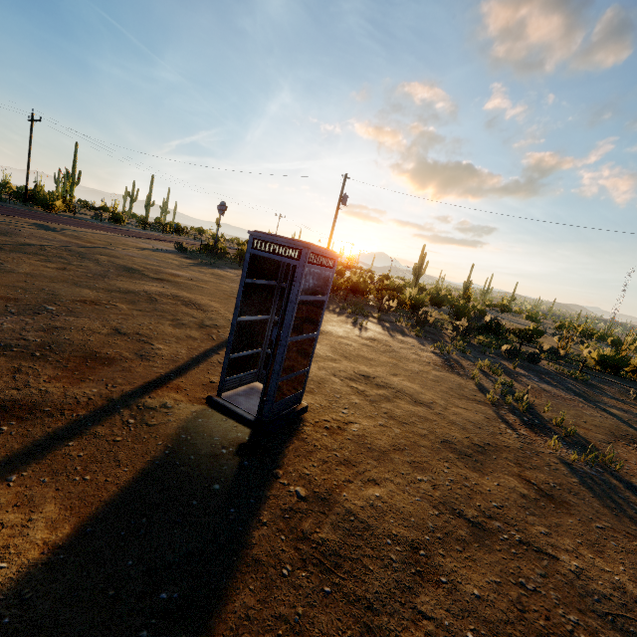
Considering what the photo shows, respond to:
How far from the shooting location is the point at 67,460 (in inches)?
127

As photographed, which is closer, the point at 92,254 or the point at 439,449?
the point at 439,449

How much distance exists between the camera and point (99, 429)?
149 inches

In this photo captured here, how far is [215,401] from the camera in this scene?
15.8 feet

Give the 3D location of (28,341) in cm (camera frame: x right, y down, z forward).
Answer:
(-495, 40, 543)

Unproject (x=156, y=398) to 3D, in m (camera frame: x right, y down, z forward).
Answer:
(-2.37, 1.17, 4.67)

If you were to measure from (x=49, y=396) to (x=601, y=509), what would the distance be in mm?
8043

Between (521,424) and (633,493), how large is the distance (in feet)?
7.13

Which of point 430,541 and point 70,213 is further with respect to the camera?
point 70,213

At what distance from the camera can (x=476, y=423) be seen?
6.85 m

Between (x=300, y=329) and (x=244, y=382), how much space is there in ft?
5.32

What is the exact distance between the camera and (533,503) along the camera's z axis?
14.9ft

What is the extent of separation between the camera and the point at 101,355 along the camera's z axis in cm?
564

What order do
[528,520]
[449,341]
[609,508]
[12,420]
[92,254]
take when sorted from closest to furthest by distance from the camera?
[12,420], [528,520], [609,508], [92,254], [449,341]

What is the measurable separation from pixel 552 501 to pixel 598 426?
6.00 metres

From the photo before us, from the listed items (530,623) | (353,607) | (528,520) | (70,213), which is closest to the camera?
(353,607)

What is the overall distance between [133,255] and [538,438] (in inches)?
736

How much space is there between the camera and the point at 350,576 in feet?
9.04

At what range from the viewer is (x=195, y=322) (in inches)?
346

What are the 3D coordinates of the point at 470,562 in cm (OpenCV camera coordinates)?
(154, 248, 323)

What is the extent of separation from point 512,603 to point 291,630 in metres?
2.10

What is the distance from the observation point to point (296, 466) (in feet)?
13.1

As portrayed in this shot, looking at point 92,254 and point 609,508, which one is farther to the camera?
point 92,254
